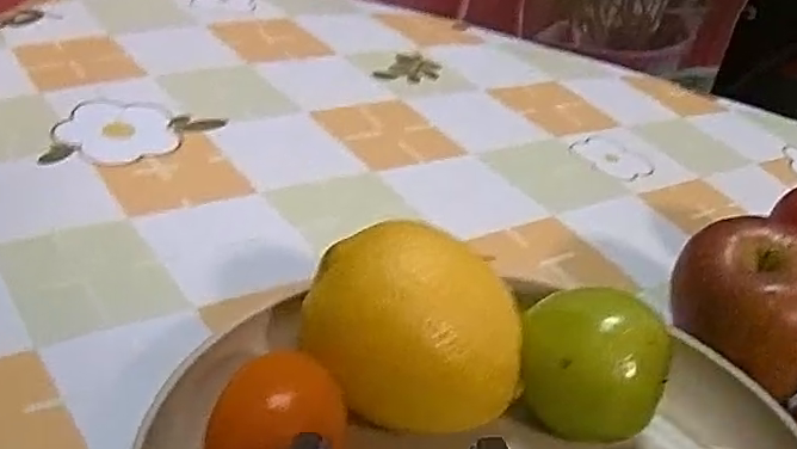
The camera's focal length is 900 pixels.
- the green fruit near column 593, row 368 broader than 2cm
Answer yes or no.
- yes
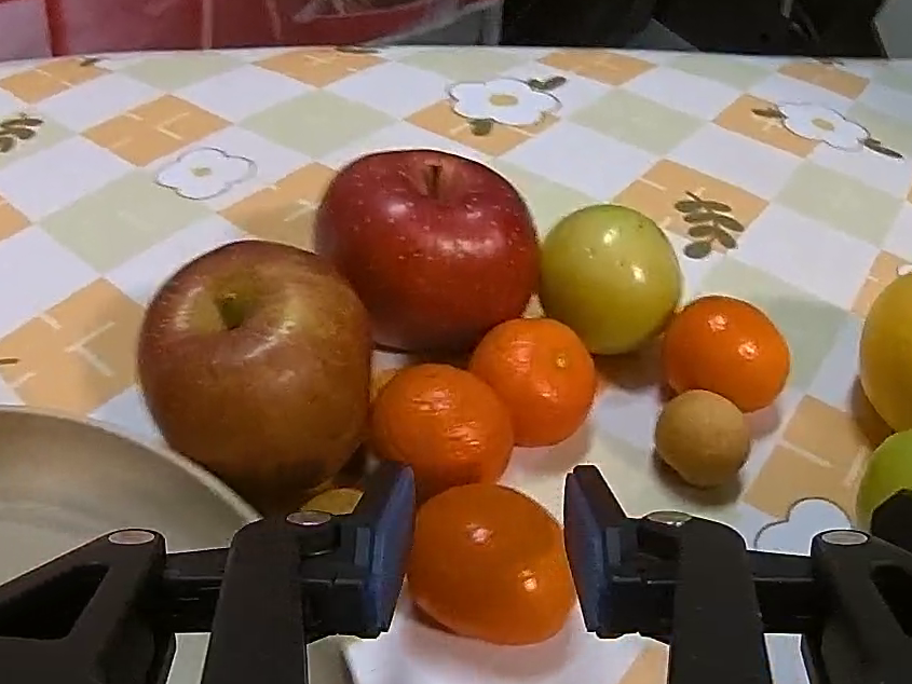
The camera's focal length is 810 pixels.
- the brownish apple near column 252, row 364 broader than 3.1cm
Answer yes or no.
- yes
